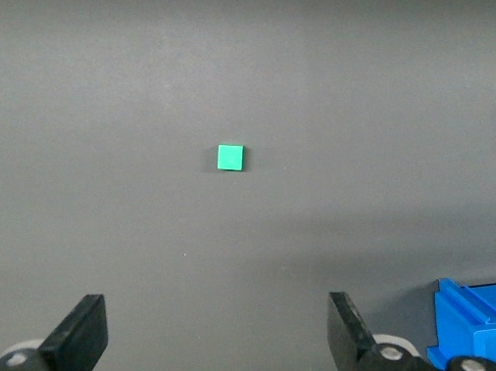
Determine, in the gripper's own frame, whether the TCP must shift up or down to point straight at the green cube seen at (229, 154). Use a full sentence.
In the gripper frame, pointing straight at the green cube seen at (229, 154) requires the gripper to move up.
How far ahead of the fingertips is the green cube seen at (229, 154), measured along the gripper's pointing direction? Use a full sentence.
Along the gripper's pointing direction, the green cube seen at (229, 154) lies ahead of the fingertips by 396 millimetres.
